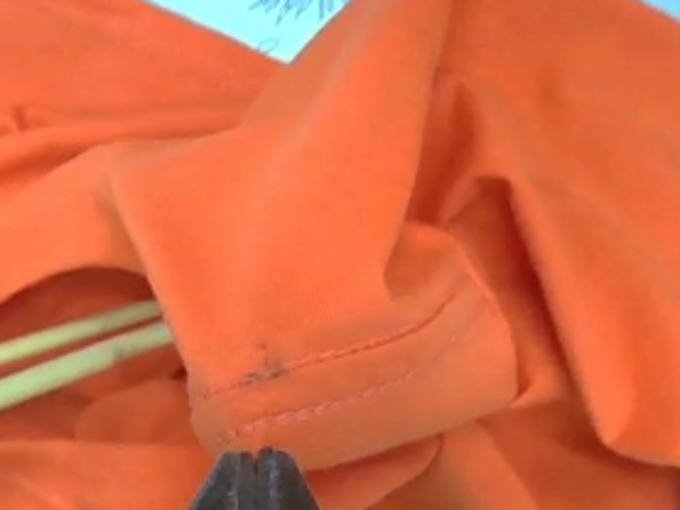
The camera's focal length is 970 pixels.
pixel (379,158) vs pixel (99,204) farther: pixel (99,204)
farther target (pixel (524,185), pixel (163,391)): pixel (163,391)
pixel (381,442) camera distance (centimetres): 20.1
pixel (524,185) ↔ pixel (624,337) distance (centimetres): 4.1
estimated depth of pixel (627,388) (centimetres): 21.8
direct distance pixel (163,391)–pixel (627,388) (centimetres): 13.6
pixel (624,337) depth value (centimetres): 22.1
